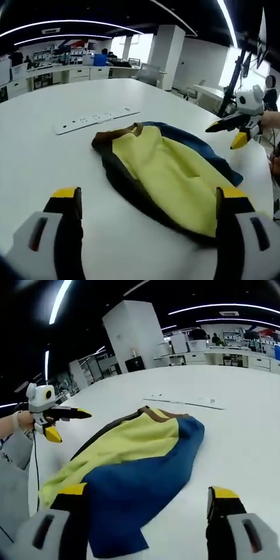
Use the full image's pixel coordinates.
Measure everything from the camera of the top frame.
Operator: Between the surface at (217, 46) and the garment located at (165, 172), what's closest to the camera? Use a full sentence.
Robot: Between the surface at (217, 46) and the garment located at (165, 172), the one that comes first in depth is the garment located at (165, 172).
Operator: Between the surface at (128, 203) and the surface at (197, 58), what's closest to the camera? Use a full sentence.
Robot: Between the surface at (128, 203) and the surface at (197, 58), the one that comes first in depth is the surface at (128, 203).
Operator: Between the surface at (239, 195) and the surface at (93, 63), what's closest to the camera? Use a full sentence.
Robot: Between the surface at (239, 195) and the surface at (93, 63), the one that comes first in depth is the surface at (239, 195).
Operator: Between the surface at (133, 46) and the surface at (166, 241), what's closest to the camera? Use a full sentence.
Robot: Between the surface at (133, 46) and the surface at (166, 241), the one that comes first in depth is the surface at (166, 241).
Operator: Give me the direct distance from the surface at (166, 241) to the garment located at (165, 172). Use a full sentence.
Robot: The vector from the surface at (166, 241) to the garment located at (165, 172) has a length of 13.1 centimeters.
